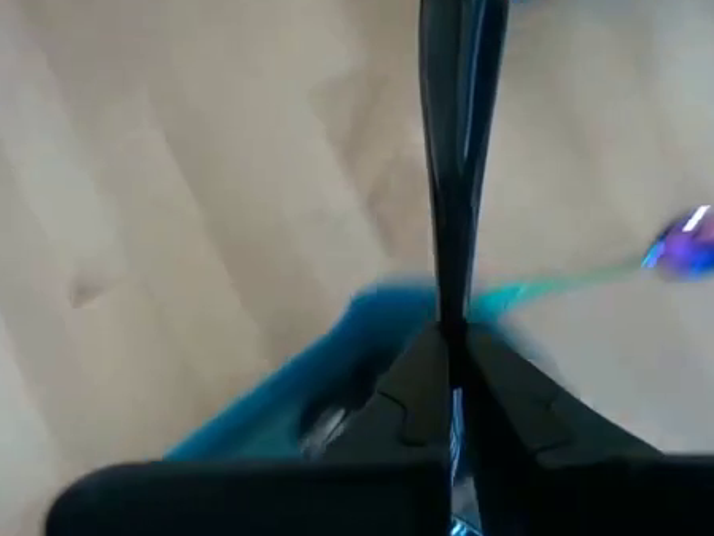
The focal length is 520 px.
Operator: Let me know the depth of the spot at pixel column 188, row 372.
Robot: 0.331 m
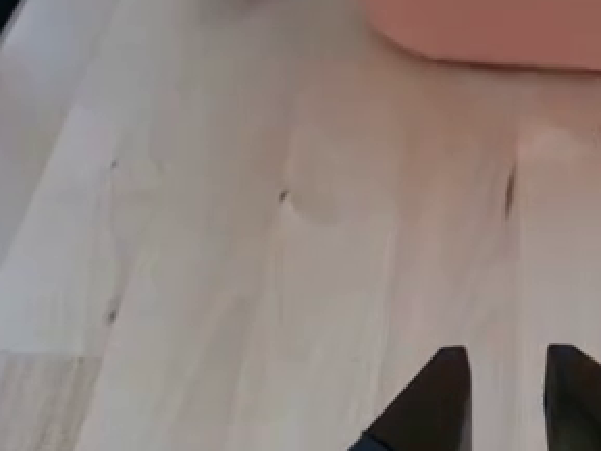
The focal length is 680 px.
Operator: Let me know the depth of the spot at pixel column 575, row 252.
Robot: 0.238 m
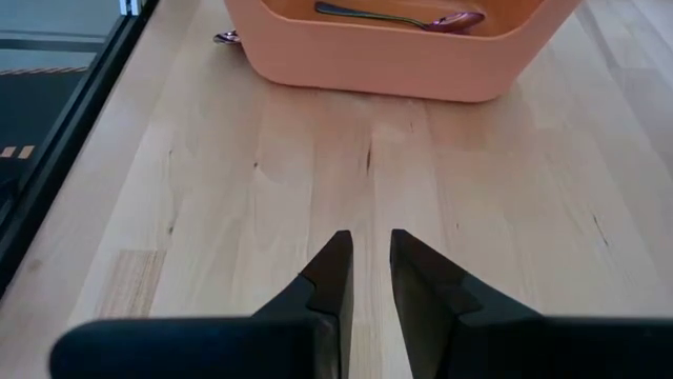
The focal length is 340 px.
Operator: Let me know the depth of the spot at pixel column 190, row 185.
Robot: 0.255 m
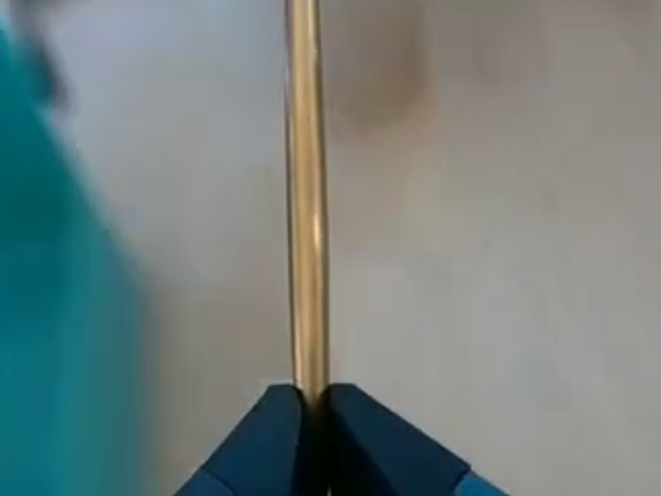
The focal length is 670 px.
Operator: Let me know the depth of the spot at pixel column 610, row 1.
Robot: 0.295 m
